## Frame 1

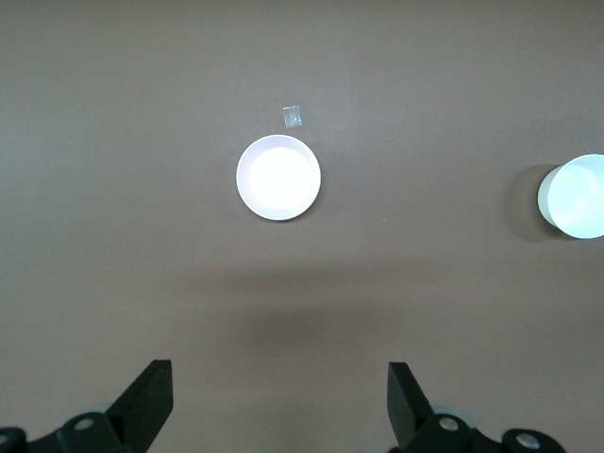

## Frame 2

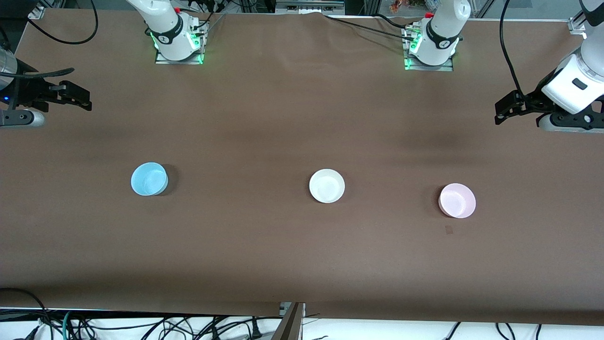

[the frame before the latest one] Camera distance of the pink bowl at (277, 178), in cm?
55.4 cm
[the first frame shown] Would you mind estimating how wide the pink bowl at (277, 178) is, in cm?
12.3 cm
